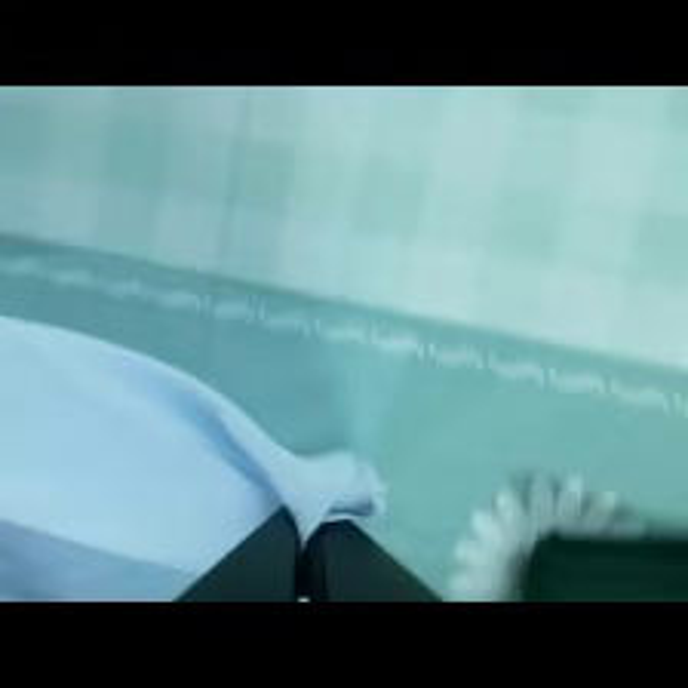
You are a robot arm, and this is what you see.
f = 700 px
pixel (468, 115) depth value	40 centimeters.
spatial distance pixel (443, 345) to pixel (582, 311)	8 centimeters.
pixel (443, 345) depth from viewpoint	42 centimeters.
